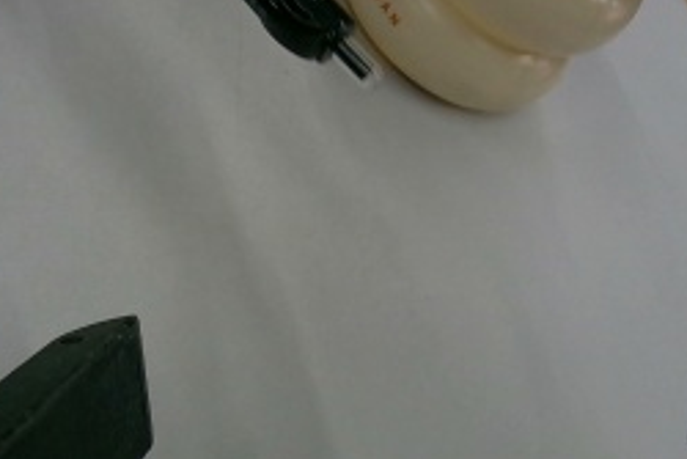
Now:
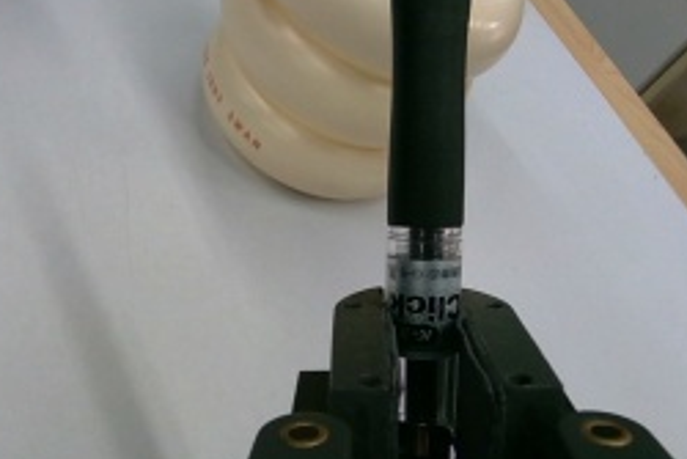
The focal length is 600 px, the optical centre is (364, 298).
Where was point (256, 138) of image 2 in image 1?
[395, 12]
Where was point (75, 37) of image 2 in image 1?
out of view
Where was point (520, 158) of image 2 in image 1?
[634, 107]
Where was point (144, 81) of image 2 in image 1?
out of view
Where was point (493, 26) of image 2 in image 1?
out of view
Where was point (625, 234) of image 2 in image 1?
out of view
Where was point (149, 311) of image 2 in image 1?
[254, 184]
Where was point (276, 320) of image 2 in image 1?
[385, 223]
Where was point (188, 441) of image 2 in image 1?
[284, 336]
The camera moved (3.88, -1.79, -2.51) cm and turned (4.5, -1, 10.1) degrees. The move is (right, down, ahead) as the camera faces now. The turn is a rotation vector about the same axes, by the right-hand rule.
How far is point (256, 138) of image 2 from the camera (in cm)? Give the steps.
Match in image 1: (395, 12)
Lens distortion: small
With the camera's turn undone = (395, 12) rotated by (-4.5, 1, -10.1) degrees = (359, 66)
Shift in x = 359 - 256 = 103 px
Pixels from centre = 359 - 364 = -5 px
Depth = (focal length * move right - pixels from centre * move ahead) / shift = (600 * 3.88 - (-5) * (-2.51)) / 103 = (2328 - 12.55) / 103 = 2315.45 / 103 = 22.5 cm
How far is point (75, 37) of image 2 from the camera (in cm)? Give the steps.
Match in image 1: out of view, so can't triangulate
Depth by eye: about 24.0 cm
